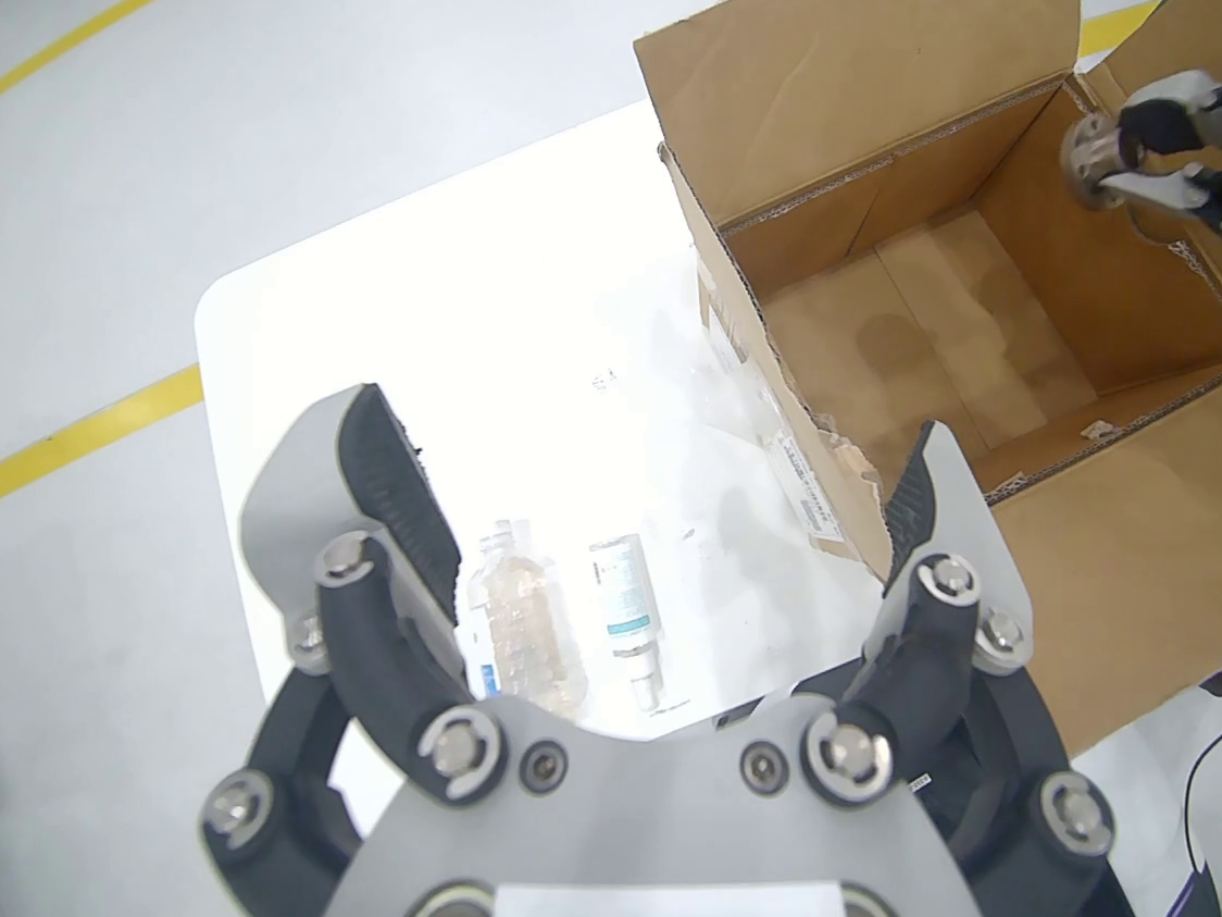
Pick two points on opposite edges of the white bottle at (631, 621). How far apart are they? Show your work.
Real size ≈ 14.6 cm
Edge pixels: (613, 538), (651, 711)
Apparent size = √((651 − 613)² + (711 − 538)²) = 177 px
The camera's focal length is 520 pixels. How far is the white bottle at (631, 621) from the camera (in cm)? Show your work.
Distance from the camera = focal length × real size ÷ apparent size = 520 × 14.6 ÷ 177 = 42.9 cm
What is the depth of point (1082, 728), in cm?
22.5
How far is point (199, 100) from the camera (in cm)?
124.0
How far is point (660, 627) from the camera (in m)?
0.46
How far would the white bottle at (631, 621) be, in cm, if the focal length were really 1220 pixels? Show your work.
Distance from the camera = focal length × real size ÷ apparent size = 1220 × 14.6 ÷ 177 = 100.6 cm
